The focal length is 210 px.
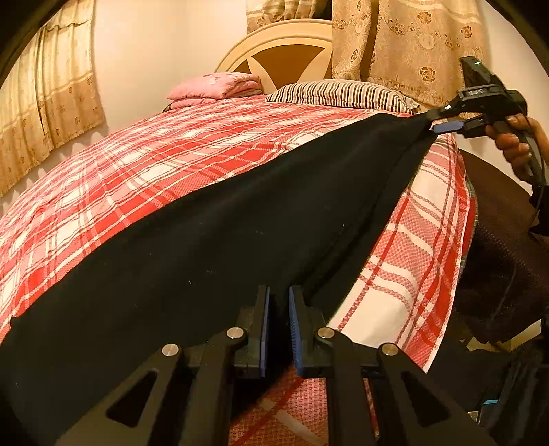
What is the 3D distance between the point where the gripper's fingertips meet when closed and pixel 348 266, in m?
0.054

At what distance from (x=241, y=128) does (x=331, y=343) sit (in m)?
0.480

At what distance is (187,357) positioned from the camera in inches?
2.51

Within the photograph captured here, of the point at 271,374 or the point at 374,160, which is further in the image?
the point at 374,160

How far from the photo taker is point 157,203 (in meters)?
0.200

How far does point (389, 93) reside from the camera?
1.886 ft

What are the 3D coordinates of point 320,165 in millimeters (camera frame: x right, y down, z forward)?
(45, -70, 200)

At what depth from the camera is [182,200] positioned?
174mm

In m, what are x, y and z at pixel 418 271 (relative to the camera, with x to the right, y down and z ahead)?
(0.110, 0.027, 0.135)

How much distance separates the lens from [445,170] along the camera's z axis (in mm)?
186

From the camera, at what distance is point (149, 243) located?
0.470ft

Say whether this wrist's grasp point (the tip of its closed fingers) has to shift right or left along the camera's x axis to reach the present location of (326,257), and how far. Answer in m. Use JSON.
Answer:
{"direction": "right", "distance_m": 0.034}

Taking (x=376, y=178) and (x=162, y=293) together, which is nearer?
(x=162, y=293)

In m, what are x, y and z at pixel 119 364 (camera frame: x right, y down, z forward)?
(-0.092, 0.075, 0.081)

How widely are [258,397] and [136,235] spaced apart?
0.147 metres

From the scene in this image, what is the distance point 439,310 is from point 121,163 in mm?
549

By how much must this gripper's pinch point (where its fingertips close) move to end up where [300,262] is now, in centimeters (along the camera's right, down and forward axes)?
(1.6, -1.8, 0.5)

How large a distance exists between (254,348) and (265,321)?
0.053 feet

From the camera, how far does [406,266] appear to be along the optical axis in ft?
0.447

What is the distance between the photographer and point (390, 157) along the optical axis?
204 millimetres

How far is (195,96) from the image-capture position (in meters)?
1.042

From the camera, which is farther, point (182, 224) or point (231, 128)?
point (231, 128)

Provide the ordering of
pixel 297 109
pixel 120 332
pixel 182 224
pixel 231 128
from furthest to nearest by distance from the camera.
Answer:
pixel 297 109, pixel 231 128, pixel 182 224, pixel 120 332

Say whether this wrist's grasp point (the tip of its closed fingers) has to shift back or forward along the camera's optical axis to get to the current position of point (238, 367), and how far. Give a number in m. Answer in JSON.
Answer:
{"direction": "back", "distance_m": 0.068}

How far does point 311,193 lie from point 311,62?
1222mm

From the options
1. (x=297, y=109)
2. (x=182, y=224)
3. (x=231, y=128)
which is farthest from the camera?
(x=297, y=109)

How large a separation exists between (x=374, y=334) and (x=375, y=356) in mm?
57
